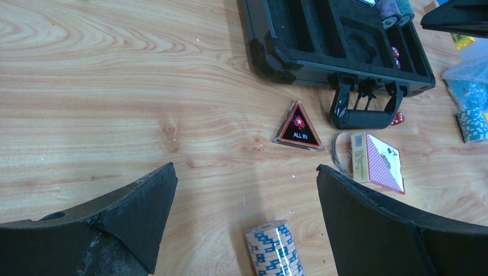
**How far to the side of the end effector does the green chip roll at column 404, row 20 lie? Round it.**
Right by 27 cm.

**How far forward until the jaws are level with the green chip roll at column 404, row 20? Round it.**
34 cm.

